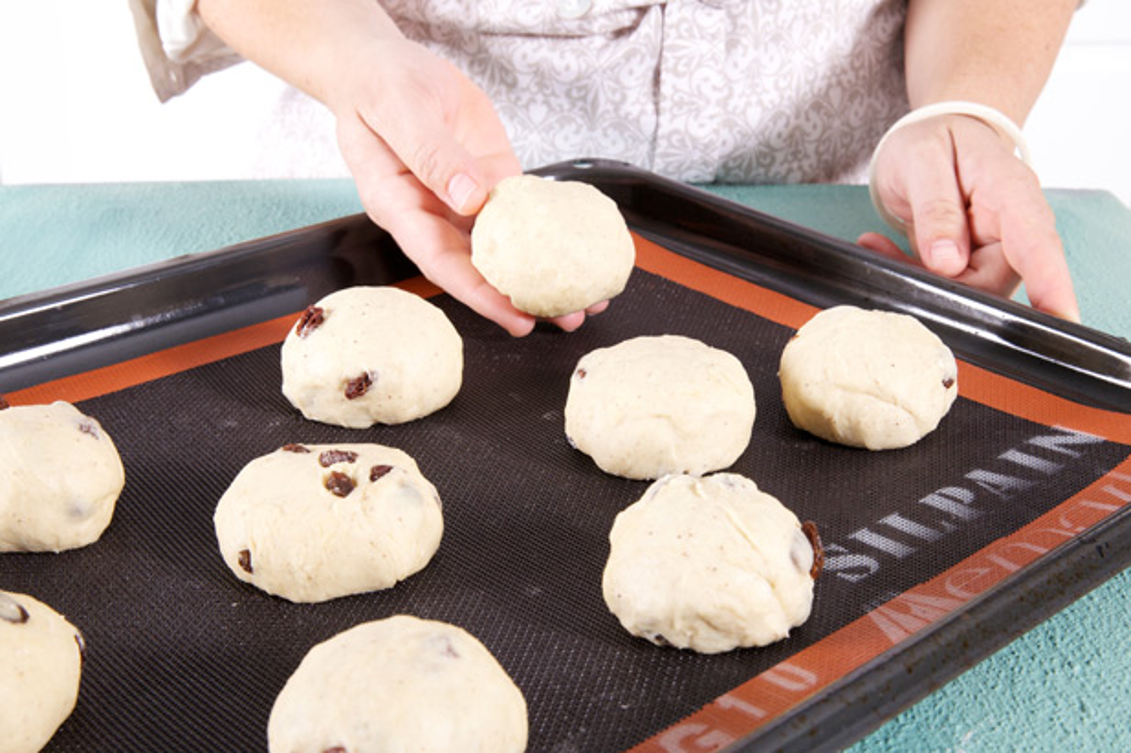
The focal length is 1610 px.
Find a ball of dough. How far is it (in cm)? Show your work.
Location: (329, 521)
Opposite edges: (217, 530), (442, 513)
Size in the image = √((442 - 217)² + (530 - 513)²) = 226 px
Actual size ≈ 7.8 cm
Depth = focal length · actual size / size in the image = 1610 · 7.8 / 226 = 55.6 cm
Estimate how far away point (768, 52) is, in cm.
80.1
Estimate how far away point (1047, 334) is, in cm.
63.9
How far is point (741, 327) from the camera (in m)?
0.682
